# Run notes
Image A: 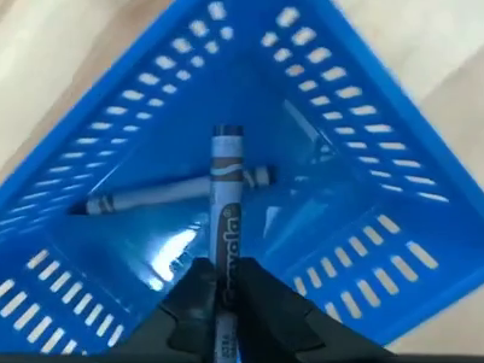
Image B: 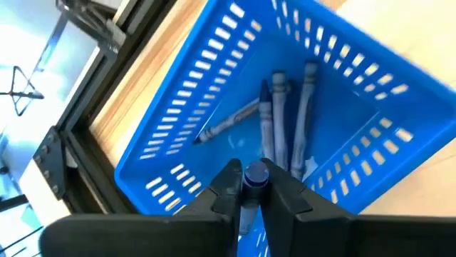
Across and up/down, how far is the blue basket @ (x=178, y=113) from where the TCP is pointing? 4.4 cm left, then 1.4 cm up.
